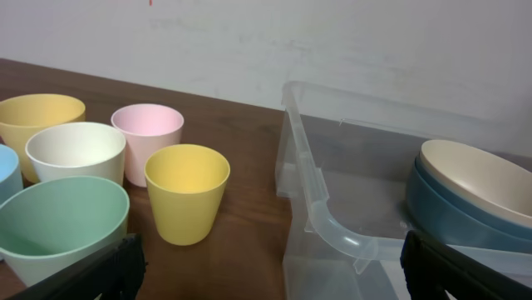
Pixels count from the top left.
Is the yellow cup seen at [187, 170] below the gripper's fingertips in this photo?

no

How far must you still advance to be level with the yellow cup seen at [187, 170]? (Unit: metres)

~0.182 metres

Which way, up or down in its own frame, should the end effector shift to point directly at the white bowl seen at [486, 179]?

down

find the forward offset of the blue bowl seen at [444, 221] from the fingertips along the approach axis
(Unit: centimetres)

~17.9 centimetres

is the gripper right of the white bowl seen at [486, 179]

no

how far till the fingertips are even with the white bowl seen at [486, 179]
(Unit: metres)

~0.264 metres

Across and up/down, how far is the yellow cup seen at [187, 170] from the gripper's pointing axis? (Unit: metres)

0.087 metres left / 0.076 metres down

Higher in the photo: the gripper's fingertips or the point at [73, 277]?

the gripper's fingertips

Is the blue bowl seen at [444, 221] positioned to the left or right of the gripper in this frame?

right

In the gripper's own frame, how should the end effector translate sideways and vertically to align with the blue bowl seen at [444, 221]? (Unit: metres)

0.210 metres right / 0.143 metres down

